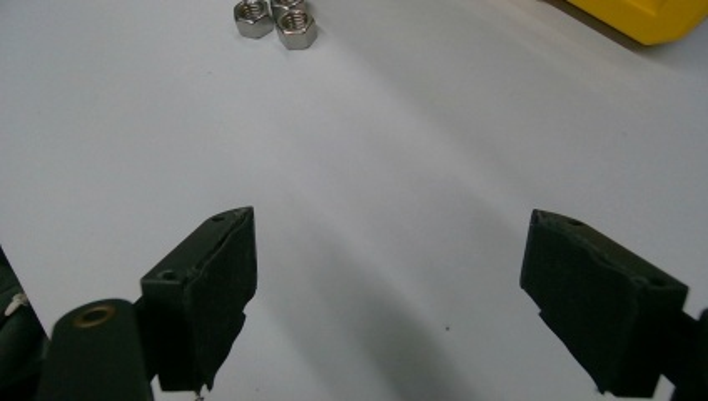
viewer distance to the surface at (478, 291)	14.9 cm
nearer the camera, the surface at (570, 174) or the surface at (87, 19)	The surface at (570, 174)
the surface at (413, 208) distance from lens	16.5 cm
